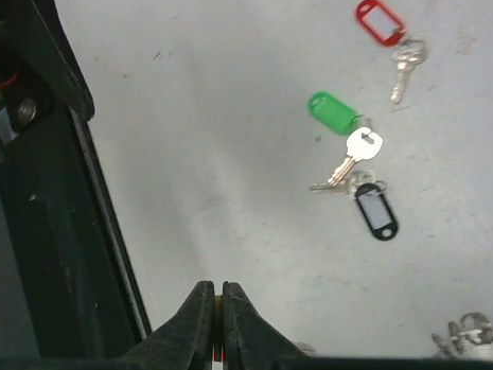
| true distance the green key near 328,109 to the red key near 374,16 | 8.4 cm |
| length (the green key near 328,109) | 4.7 cm |
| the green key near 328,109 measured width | 2.2 cm |
